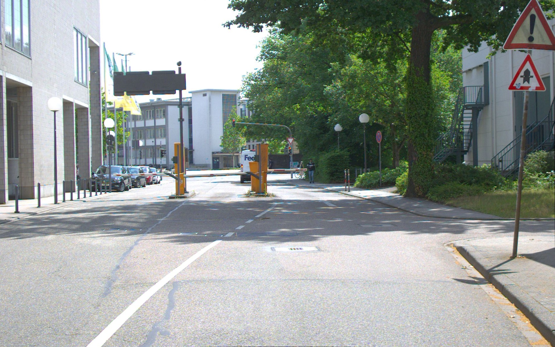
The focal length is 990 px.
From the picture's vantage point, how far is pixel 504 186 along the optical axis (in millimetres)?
33249

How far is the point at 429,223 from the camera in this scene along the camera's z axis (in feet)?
75.5

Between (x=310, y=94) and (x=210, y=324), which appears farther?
(x=310, y=94)

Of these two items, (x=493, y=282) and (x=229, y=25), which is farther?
(x=229, y=25)

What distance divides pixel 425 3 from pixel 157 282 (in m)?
18.2

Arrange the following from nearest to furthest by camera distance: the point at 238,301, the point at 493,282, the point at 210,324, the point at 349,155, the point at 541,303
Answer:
1. the point at 210,324
2. the point at 541,303
3. the point at 238,301
4. the point at 493,282
5. the point at 349,155

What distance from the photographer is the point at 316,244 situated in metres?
17.8

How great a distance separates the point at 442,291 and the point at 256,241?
7538mm

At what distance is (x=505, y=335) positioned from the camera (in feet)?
27.7

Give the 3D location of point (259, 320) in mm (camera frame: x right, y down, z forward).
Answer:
(-149, 1407, 9302)

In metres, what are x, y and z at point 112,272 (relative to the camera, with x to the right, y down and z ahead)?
(-2.20, 1.37, 13.31)

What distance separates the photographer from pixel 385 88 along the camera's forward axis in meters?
50.9

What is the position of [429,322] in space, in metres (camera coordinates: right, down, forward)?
(1.42, 1.41, 9.19)

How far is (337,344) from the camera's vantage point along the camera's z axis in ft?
26.7

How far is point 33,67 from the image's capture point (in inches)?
1603

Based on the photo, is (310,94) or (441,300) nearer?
(441,300)

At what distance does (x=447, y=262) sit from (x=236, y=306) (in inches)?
219

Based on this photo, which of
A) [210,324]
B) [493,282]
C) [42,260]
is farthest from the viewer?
[42,260]

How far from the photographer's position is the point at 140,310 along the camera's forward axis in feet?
32.6

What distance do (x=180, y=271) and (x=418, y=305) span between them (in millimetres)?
4295

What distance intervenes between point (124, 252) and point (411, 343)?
29.7 ft

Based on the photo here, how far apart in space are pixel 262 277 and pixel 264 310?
2.80 m

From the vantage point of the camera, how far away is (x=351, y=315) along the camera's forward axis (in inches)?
376
